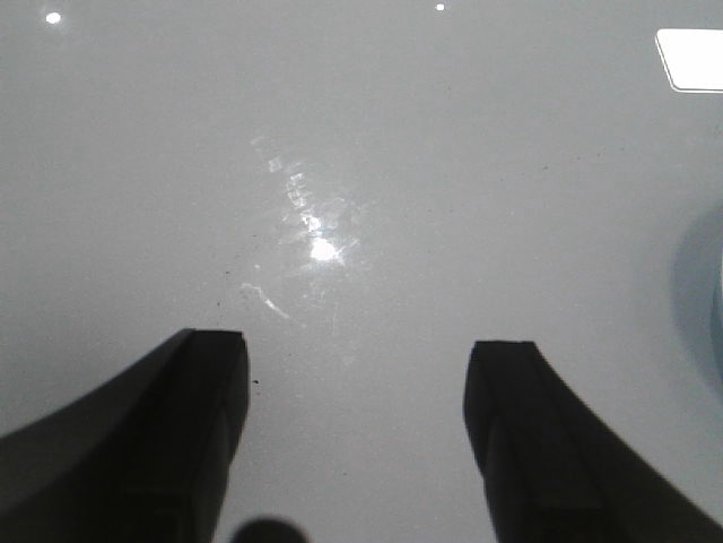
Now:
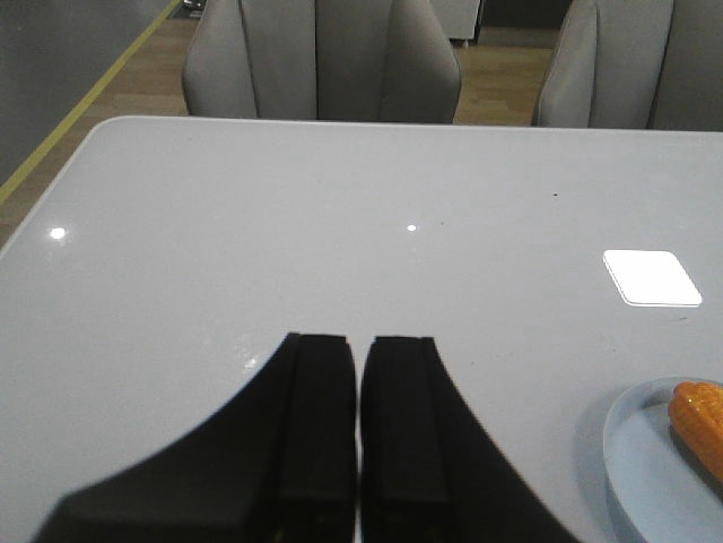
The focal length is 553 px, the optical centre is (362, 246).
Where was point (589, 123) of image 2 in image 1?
out of view
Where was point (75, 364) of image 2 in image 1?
[36, 173]
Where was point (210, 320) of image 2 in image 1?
[202, 116]
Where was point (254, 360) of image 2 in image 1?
[262, 168]
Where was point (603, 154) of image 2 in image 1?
out of view
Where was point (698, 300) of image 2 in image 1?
out of view
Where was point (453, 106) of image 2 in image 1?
out of view
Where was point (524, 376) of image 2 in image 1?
[611, 185]
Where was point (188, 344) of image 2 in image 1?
[176, 147]
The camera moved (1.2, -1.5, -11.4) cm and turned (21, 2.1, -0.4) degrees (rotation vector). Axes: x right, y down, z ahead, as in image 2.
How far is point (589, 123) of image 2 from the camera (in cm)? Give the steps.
In image 1: out of view, so can't triangulate
Depth: about 100.7 cm
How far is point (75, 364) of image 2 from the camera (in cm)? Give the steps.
In image 1: (36, 173)
Lens distortion: small
Corrected for the turn = (36, 173) rotated by (-21, -2.1, 0.4) degrees = (1, 377)
Parallax in x = 1 - 75 = -74 px
Pixels from centre = 1 - 362 = -361 px
Depth = (focal length * move right - pixels from centre * move ahead) / parallax = (553 * 1.2 - (-361) * (-11.4)) / (-74) = (663.6 - 4115.4) / (-74) = -3451.8 / (-74) = 46.6 cm
